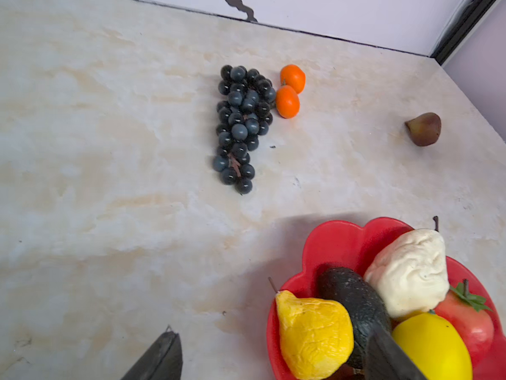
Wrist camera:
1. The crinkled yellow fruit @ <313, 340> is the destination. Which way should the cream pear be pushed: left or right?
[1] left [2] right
[1]
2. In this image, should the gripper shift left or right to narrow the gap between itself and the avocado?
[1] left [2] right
[2]
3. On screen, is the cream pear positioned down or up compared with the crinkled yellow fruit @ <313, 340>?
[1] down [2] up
[2]
